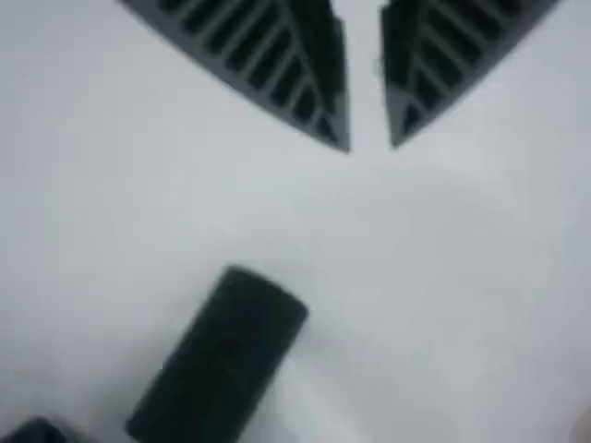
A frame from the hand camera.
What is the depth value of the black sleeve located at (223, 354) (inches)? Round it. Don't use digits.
Seven inches.

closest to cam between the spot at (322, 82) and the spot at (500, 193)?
The spot at (322, 82).

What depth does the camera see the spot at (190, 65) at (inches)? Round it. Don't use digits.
Seven inches.

